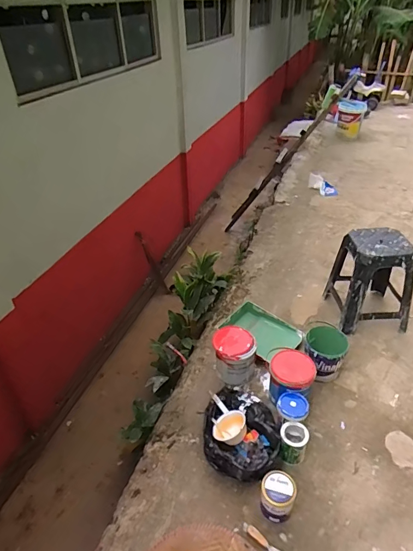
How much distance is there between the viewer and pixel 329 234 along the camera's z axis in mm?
2764

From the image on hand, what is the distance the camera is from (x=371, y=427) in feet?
5.185

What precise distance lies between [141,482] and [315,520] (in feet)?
2.027

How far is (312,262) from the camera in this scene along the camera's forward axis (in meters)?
2.514

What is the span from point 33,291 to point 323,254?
6.283 feet

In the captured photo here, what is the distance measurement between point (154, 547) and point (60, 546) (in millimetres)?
1216

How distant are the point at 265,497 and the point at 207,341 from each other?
34.48 inches

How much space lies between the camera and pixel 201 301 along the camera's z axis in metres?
2.823

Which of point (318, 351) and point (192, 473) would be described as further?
point (318, 351)

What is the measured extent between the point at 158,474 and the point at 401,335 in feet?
4.359

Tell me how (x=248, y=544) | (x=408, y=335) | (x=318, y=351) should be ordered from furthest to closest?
(x=408, y=335) → (x=318, y=351) → (x=248, y=544)

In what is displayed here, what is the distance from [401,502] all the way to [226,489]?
601 millimetres

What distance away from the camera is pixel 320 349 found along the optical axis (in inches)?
68.29

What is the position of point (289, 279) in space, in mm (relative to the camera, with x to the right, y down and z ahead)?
(516, 26, 2396)

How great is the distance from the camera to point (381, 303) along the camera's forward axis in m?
2.236

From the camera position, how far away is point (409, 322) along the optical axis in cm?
200.4

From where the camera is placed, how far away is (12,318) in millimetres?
2311

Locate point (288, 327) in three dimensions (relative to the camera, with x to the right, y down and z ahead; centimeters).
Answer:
(41.4, 26.5, 196.1)

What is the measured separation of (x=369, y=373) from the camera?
5.806 ft

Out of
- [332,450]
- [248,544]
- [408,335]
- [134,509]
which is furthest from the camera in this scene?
[408,335]

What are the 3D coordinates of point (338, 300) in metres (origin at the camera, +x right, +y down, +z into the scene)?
(0.734, 0.139, 2.155)

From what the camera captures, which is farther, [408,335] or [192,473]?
[408,335]

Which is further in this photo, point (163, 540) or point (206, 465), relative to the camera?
point (206, 465)
